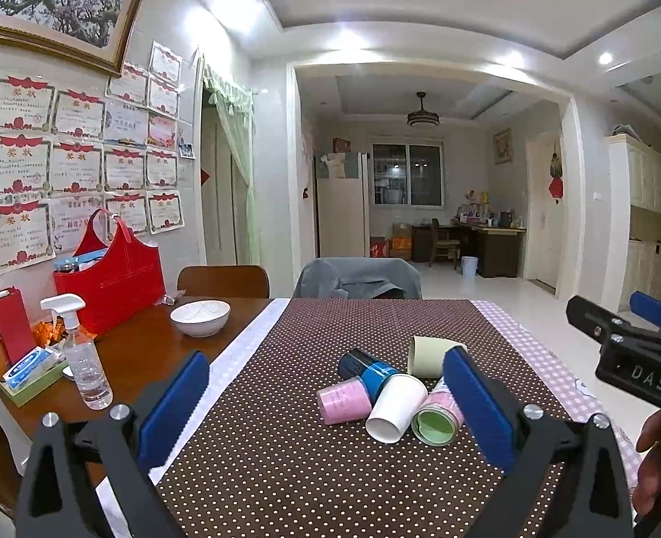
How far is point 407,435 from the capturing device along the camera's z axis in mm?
349

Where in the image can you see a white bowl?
(200,317)

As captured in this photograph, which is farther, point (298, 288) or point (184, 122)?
point (184, 122)

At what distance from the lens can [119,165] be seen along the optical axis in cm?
88.0

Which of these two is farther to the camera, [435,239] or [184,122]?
[435,239]

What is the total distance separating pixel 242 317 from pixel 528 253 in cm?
409.1

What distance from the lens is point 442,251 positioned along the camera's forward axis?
15.040ft

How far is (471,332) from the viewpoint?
0.647m

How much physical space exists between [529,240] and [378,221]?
2726 mm

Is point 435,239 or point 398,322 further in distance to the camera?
point 435,239

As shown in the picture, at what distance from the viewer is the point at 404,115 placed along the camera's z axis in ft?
14.517

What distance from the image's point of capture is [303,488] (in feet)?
0.871

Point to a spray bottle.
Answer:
(84,359)

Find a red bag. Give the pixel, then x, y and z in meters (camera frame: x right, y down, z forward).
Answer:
[111,280], at (-0.667, 0.033, 0.684)

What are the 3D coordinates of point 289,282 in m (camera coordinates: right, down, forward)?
(-0.389, 0.131, 2.662)

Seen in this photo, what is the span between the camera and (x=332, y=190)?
3.941m

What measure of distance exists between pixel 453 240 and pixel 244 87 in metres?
3.848

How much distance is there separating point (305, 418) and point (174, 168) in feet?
4.649

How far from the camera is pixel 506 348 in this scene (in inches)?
21.28

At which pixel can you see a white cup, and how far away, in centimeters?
(395,407), 34.0 centimeters

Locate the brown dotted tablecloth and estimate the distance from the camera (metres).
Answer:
(276, 470), 0.291 metres

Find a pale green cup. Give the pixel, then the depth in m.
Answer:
(434,354), 0.458 m

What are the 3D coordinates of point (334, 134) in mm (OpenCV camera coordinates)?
(80, -2405, 4710)
